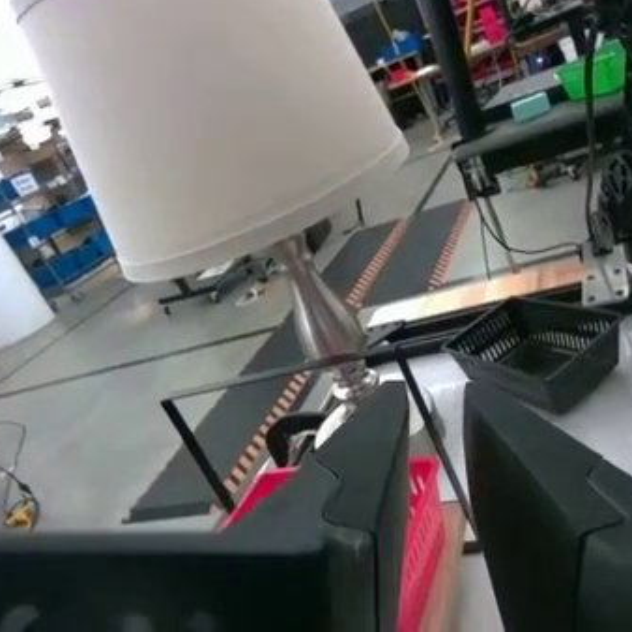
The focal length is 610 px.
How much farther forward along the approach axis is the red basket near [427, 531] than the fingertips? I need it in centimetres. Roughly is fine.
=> Roughly 21 centimetres.
